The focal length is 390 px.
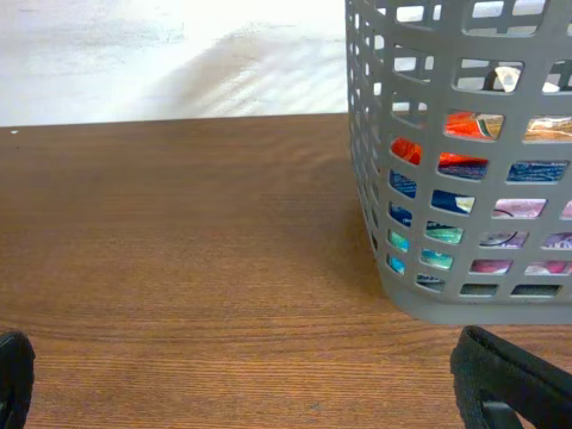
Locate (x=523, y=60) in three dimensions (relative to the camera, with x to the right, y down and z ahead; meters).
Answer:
(0.091, -0.059, 0.154)

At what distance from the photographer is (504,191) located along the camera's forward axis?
0.195 m

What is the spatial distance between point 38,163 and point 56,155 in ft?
0.089

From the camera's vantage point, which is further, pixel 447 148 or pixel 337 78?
pixel 337 78

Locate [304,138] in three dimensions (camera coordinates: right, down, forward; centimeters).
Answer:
(2.5, -10.4, 53.9)

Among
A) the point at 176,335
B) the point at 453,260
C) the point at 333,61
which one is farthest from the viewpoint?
the point at 333,61

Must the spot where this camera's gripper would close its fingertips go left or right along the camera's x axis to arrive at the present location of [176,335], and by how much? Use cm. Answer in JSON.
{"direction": "left", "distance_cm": 7.4}

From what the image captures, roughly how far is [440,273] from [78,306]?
277 mm

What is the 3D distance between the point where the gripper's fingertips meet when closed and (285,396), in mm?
173

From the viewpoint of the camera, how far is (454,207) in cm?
22.8

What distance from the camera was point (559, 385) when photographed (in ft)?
0.225

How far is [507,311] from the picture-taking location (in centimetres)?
27.7

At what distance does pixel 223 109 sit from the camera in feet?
1.993

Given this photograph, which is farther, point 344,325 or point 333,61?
point 333,61

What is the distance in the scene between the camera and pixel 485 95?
0.546ft

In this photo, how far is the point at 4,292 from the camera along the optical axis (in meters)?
0.320

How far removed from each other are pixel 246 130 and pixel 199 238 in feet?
0.806

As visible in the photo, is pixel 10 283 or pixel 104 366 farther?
pixel 10 283

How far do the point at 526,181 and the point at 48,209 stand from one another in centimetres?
44.8

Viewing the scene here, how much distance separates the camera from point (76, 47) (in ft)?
1.800

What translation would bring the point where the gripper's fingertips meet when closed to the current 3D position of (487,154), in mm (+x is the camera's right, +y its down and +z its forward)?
(99, -61, 87)

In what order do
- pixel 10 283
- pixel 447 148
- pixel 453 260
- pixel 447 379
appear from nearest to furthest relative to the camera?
1. pixel 447 148
2. pixel 453 260
3. pixel 447 379
4. pixel 10 283

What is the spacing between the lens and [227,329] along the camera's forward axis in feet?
0.946

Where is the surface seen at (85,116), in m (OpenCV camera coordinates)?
(-0.329, -0.161, 0.611)

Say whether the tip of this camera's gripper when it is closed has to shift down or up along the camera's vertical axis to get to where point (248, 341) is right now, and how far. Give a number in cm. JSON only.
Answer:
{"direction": "down", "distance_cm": 5.8}

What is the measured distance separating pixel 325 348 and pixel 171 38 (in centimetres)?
47.9

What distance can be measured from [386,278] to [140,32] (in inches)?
19.06
